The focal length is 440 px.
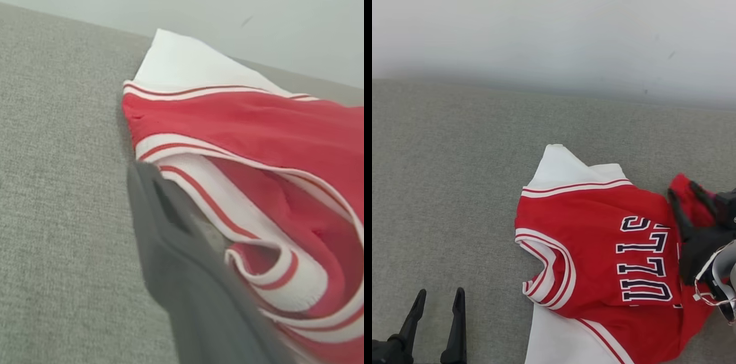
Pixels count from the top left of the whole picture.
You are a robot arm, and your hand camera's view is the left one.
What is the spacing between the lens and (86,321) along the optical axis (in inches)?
6.87

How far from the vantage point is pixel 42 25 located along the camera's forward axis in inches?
14.26

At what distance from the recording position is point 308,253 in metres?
0.209

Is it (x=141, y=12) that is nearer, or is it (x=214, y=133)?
(x=214, y=133)

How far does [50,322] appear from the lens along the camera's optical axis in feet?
0.547

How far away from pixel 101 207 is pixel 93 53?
0.179 meters

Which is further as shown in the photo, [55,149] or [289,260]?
[55,149]

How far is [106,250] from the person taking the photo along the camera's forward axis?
201 mm

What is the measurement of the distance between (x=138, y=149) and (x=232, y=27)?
1.497 ft

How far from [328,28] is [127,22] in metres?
0.277

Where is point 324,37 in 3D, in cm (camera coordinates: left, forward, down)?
(-19.3, 68.2, -20.4)

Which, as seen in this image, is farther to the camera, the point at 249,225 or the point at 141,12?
the point at 141,12

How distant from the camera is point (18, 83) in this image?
0.879ft

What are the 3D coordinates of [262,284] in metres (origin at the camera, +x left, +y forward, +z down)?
(-0.028, 0.178, 0.038)

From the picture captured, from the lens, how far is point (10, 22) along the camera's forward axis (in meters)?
0.346

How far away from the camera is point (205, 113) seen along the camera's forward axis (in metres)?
0.281

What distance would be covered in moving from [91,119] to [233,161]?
0.293 feet
